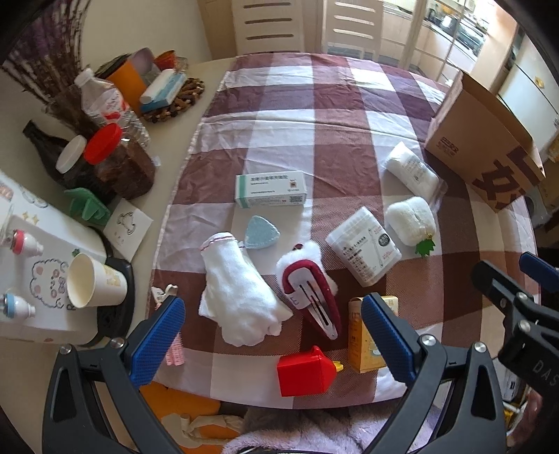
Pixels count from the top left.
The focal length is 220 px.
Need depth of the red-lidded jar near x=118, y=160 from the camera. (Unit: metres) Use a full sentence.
The red-lidded jar near x=118, y=160 appears at a camera distance of 0.235 metres.

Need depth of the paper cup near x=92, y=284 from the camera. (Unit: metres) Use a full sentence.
The paper cup near x=92, y=284 appears at a camera distance of 0.181 metres.

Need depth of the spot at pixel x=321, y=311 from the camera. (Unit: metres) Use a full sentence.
The spot at pixel x=321, y=311 appears at a camera distance of 0.223 metres.

